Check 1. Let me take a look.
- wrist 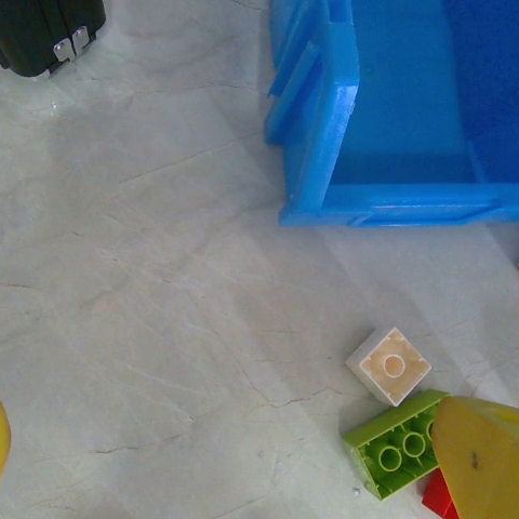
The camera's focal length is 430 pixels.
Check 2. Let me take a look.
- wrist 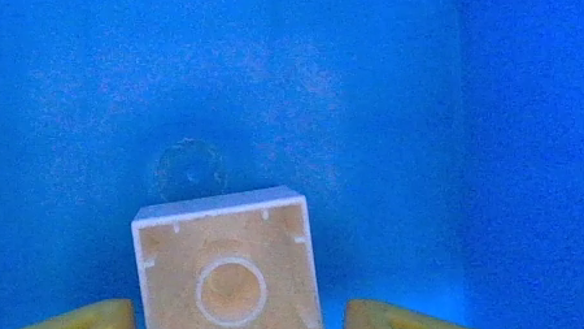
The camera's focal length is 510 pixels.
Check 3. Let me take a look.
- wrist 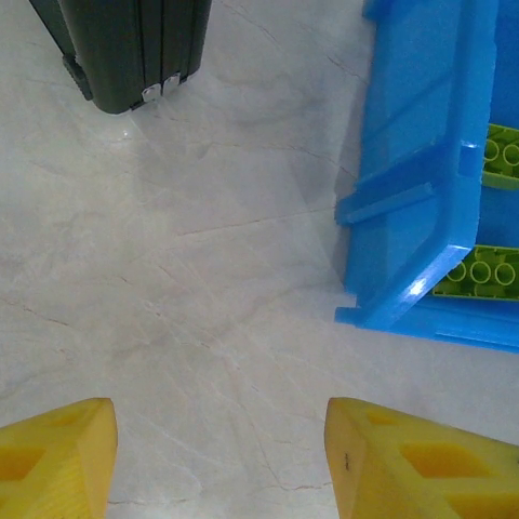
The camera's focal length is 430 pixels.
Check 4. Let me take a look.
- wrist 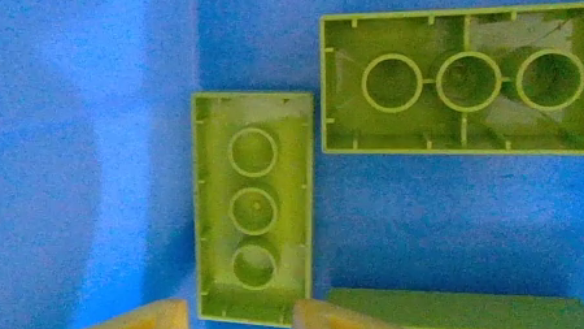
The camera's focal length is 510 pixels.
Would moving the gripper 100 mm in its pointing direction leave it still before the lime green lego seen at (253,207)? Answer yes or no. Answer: No.
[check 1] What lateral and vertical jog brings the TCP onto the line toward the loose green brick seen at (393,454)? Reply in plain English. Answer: It needs 97 mm to the right and 125 mm down.
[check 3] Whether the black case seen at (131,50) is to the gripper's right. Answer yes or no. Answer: No.
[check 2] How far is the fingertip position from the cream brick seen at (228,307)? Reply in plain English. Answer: approx 5 mm
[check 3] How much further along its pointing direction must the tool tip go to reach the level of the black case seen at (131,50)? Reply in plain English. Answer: 130 mm ahead.
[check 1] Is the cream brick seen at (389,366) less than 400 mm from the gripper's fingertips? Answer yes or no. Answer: Yes.
